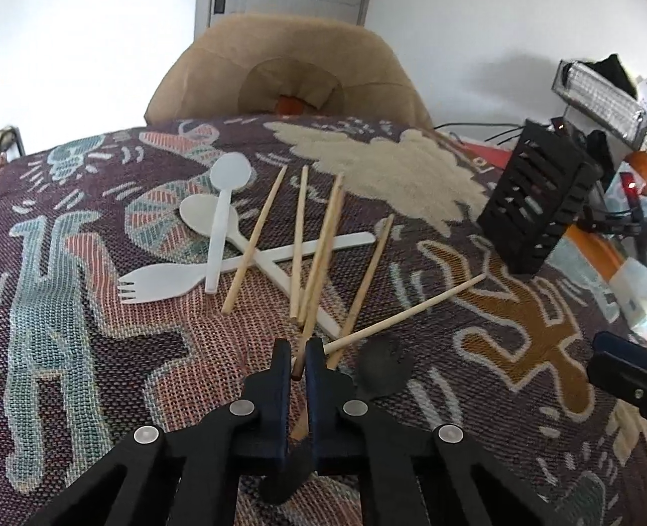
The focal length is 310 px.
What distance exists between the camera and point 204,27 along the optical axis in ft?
3.522

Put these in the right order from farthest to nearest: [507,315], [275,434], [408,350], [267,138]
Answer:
[267,138] > [507,315] > [408,350] > [275,434]

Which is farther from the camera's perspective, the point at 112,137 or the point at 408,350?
the point at 112,137

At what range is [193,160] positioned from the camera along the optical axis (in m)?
0.277

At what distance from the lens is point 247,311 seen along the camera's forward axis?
0.168 m

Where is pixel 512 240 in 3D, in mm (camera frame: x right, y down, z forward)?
(175, -21, 246)

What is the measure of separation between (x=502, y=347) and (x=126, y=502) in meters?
0.221

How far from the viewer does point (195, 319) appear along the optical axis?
156 mm

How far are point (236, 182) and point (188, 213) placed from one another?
0.179 ft

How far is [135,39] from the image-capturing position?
956 mm

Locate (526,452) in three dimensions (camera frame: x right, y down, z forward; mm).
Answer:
(126, 112, 131)

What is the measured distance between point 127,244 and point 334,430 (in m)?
0.188

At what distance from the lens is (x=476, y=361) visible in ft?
0.570

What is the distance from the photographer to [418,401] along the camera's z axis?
149mm

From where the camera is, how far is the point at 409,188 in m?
0.309

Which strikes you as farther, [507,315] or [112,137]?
[112,137]

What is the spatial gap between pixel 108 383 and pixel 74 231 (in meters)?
0.137

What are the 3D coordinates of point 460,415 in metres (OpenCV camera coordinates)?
(0.079, 0.084, 0.146)

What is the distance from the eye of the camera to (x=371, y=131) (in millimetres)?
417

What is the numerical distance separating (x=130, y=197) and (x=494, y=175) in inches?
18.40

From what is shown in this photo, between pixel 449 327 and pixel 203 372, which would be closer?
pixel 203 372

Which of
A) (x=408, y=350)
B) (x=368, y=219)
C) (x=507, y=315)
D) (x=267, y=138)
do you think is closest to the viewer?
(x=408, y=350)

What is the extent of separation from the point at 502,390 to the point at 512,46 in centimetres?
106.8
